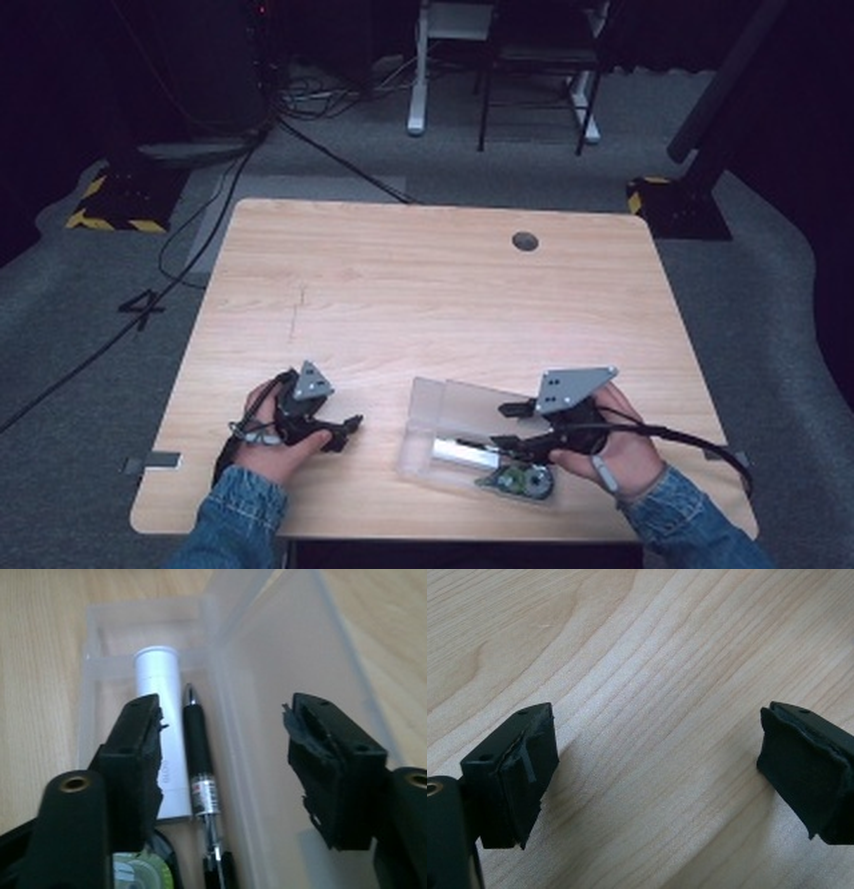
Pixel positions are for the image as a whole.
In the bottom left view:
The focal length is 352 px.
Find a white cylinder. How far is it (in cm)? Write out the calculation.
Location: (157, 672)
Opposite edges: (154, 646), (169, 818)
Size in pixels = √((169 - 154)² + (818 - 646)²) = 173 px
True size ≈ 9.1 cm
Distance from the camera = focal length · true size / size in pixels = 352 · 9.1 / 173 = 18.5 cm
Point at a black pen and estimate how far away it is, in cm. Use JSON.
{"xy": [197, 744], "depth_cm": 17.4}
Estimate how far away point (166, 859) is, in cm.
14.7
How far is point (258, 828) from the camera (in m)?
0.17
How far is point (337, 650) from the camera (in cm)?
22.0
